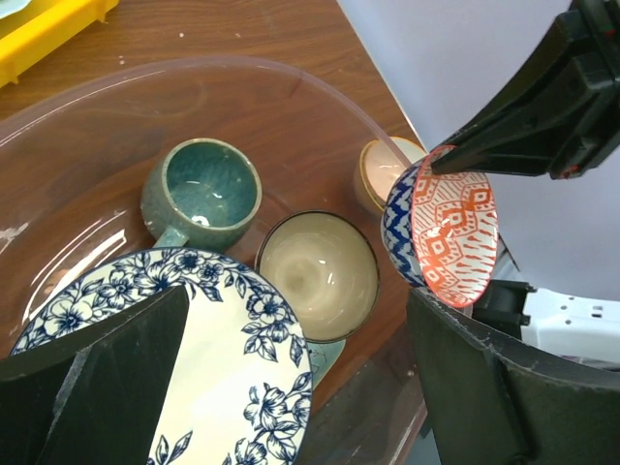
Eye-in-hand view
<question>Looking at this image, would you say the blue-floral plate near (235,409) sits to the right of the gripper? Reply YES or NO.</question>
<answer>NO</answer>
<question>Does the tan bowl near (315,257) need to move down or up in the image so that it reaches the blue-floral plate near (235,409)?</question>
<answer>down</answer>
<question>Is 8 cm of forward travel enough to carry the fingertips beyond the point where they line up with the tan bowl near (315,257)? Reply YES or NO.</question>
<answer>NO</answer>
